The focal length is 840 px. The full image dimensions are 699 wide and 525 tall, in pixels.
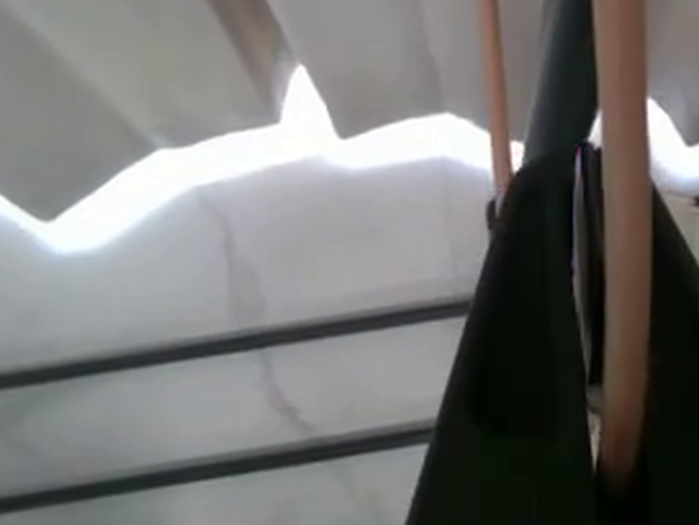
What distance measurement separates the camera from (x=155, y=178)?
1.132 m

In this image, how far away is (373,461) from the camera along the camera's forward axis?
1.048 m

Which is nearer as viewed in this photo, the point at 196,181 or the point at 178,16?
the point at 178,16

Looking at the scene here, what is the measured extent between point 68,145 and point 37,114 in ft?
0.248

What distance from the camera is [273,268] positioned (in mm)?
1106

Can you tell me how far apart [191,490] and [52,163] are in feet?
1.372

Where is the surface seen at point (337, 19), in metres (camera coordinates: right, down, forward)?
(-0.009, -0.224, 0.766)

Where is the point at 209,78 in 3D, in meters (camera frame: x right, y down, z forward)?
(-0.142, -0.194, 0.897)

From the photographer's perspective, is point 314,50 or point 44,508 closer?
point 314,50

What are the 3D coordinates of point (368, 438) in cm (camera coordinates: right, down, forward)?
(2.8, 21.2, 104.8)

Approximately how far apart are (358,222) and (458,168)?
0.148 m

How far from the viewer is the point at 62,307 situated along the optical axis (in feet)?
3.745

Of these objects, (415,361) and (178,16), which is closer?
(178,16)

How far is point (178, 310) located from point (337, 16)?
49.6 cm

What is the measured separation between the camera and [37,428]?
112.2cm

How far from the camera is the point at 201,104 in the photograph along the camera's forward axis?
3.109 ft

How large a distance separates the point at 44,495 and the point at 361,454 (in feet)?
1.248

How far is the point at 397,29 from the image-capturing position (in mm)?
786

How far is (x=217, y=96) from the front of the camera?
0.938 meters

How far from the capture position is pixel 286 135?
3.565 ft

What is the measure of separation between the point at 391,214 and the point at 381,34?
338 millimetres
